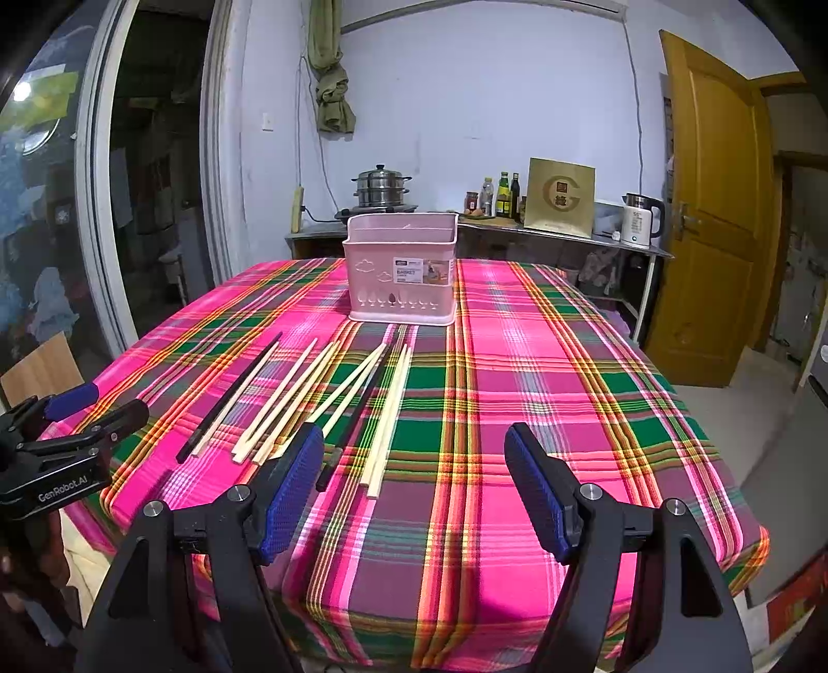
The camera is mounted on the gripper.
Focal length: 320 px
Query: Suppose the image is cut in two down the middle and only the left piece is saved. Is the gold box near [562, 190] in the saved piece? Answer in JSON.
Result: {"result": "no"}
Query: Turned upside down by a half turn, would the image show the kettle in its right half? Answer in JSON.
Result: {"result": "no"}
Query: If I pad the canvas so the gold box near [562, 190] ends up centred, which side needs the extra padding, left or right? Answer in JSON.
Result: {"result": "right"}
Query: Should someone behind the camera, looking the same way, grab the kettle with their left or right hand if they want to reach across their body? Answer in JSON.
Result: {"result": "left"}
Query: If the gold box near [562, 190] were set centered on the pink plastic basket near [398, 255], would some of the pink plastic basket near [398, 255] still show around it when seen from above? Answer in JSON.
Result: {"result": "no"}
